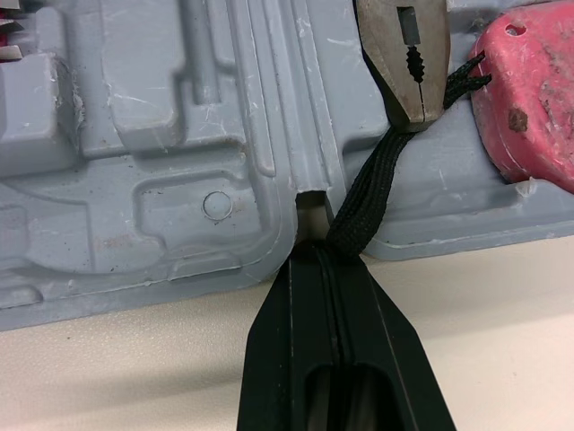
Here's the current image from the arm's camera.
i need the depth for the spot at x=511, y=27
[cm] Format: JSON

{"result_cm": 9.7}

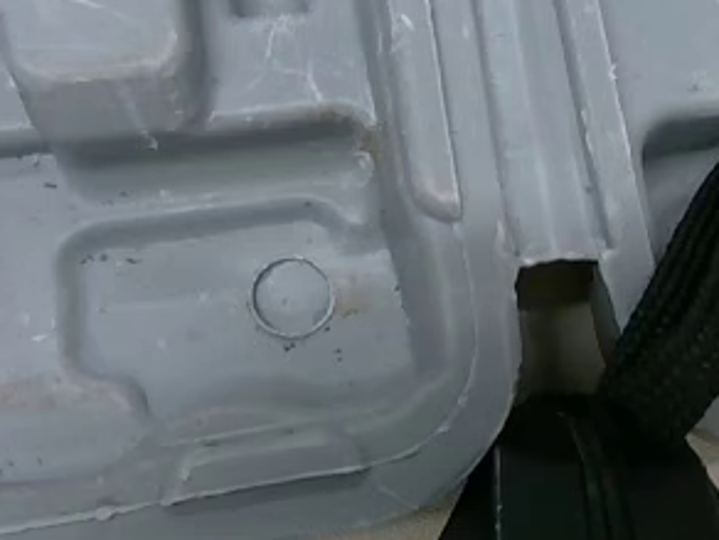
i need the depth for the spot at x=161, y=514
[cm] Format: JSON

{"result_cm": 8.3}

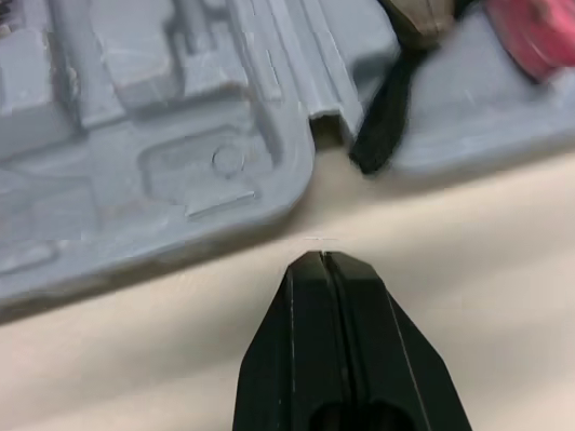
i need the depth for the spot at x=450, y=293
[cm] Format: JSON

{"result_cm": 9.6}

